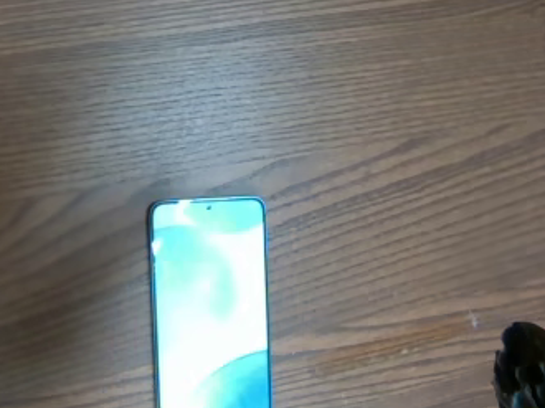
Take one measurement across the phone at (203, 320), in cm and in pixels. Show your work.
Physical size ≈ 7.4 cm
Edges: (154, 323), (268, 318)
Apparent size = √((268 - 154)² + (323 - 318)²) = 114 px
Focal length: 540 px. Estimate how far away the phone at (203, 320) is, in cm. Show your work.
Depth = focal length × physical size / apparent size = 540 × 7.4 / 114 = 35.1 cm
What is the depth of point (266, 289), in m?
0.35
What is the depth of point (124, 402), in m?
0.34
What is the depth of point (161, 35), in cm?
34.6
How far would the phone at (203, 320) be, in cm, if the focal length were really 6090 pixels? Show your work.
Depth = focal length × physical size / apparent size = 6090 × 7.4 / 114 = 395.3 cm
